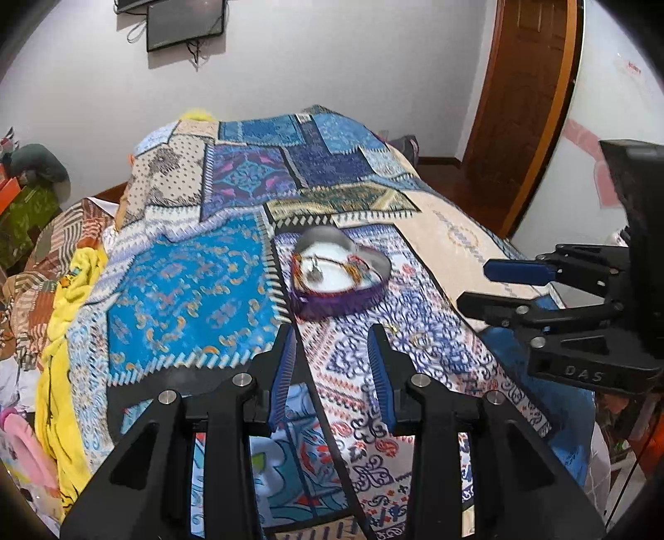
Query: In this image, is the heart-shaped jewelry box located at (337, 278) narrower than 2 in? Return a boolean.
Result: False
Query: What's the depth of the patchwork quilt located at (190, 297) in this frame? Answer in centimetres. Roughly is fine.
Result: Maybe 23 cm.
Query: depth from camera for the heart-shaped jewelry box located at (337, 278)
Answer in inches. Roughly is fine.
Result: 9 in or so.
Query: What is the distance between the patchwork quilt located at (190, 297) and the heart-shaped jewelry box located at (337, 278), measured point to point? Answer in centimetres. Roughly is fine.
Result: 15 cm
